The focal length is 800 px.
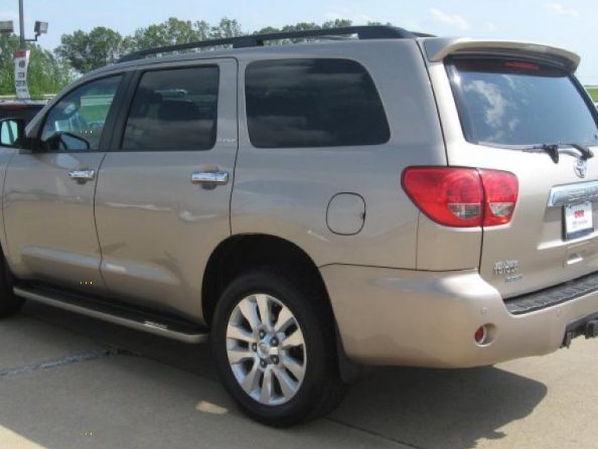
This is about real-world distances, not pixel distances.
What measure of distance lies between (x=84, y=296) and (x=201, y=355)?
878 mm

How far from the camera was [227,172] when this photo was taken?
4.20 metres

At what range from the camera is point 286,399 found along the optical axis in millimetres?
3996

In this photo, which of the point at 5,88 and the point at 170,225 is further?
the point at 5,88

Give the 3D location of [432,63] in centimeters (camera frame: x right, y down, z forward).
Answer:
(62, -74, 369)

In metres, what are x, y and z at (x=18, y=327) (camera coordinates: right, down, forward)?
(-2.11, 0.77, 5.93)

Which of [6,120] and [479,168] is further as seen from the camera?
[6,120]

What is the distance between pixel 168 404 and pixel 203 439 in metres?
0.55

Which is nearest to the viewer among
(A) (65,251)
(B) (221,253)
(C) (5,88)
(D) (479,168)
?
(D) (479,168)

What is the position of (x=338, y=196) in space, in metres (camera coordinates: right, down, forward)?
(0.18, -0.13, 3.70)

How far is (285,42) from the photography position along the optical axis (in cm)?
435

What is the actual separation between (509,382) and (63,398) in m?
2.61

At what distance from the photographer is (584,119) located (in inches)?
175

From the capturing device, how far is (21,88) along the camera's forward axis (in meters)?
21.0

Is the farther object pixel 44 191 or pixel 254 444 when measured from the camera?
pixel 44 191

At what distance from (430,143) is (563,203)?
0.79 m

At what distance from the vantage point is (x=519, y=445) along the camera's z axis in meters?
3.89

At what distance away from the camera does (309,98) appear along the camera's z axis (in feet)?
13.2

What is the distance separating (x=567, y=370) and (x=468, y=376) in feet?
2.08

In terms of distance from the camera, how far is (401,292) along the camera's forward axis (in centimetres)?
351

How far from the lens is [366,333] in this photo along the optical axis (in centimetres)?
363

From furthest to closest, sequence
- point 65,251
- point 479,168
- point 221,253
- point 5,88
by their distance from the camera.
point 5,88 > point 65,251 > point 221,253 > point 479,168

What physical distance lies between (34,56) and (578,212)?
54118 mm
